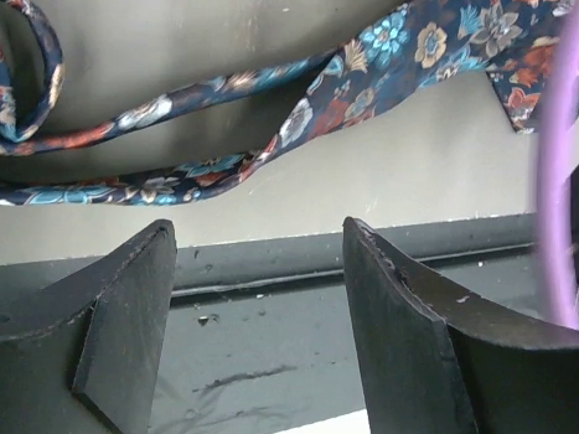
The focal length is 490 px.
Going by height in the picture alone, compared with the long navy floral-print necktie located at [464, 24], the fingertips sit lower.
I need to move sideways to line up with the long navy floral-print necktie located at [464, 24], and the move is 12.6 centimeters right.
